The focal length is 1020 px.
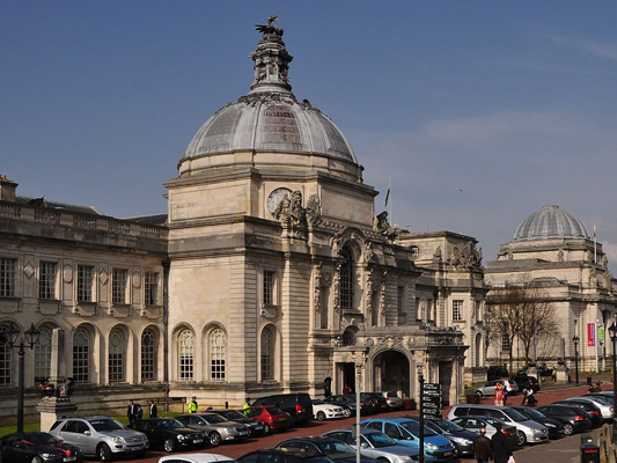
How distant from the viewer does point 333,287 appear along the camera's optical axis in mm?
69045

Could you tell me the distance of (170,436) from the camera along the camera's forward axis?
138 feet

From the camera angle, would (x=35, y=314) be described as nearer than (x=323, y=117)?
Yes

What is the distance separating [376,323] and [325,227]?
9.22m

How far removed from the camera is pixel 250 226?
63.2 m

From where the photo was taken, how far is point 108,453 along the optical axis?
39677 mm

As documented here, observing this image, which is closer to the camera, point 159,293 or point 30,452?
point 30,452

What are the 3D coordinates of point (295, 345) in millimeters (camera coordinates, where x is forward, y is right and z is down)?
(65706, -819, 7343)

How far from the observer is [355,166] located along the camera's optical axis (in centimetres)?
7664

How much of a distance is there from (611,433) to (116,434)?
18.8 meters

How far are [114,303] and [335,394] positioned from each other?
640 inches

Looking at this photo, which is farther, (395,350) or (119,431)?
(395,350)

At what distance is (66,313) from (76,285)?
1.84 metres

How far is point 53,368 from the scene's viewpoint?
48.5m

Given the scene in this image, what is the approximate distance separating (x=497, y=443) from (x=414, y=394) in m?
33.7

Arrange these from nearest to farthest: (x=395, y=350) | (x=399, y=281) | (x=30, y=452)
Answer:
(x=30, y=452) → (x=395, y=350) → (x=399, y=281)

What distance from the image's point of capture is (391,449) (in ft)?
115

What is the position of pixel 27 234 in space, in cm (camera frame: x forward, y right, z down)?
(5541, -1522, 16)

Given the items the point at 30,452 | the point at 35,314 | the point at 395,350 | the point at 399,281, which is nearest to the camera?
the point at 30,452

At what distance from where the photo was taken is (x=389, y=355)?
70.4 metres

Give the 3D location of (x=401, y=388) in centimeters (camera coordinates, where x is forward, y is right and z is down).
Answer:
(7054, 641, 1086)

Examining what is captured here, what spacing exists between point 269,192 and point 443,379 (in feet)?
56.6

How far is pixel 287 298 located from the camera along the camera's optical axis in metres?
65.3
